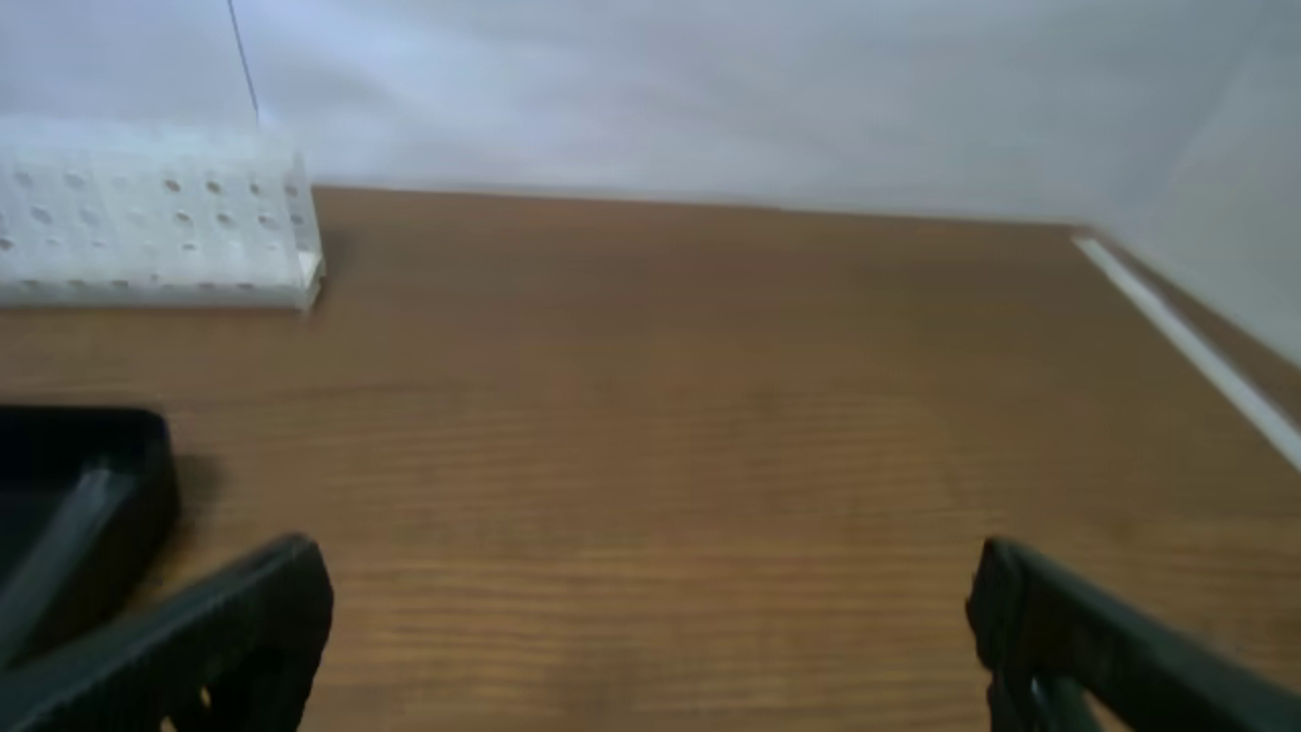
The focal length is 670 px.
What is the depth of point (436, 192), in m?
0.571
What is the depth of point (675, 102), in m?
0.554
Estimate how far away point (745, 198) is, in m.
0.615
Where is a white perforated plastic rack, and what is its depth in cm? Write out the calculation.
Location: (159, 214)
Edge pixels: (159, 304), (162, 127)
Span in the image = sqrt((162 - 159)**2 + (304 - 127)**2) = 177 px
True span ~ 10.2 cm
Distance = focal length * true span / span in the image = 670 * 10.2 / 177 = 38.6 cm
